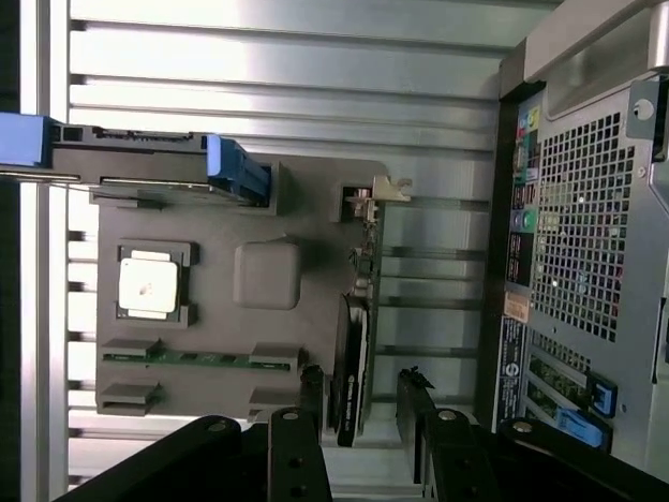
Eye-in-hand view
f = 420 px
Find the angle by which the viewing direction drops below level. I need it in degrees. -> 86
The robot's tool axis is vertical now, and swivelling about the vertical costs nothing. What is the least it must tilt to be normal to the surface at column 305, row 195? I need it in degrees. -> 1
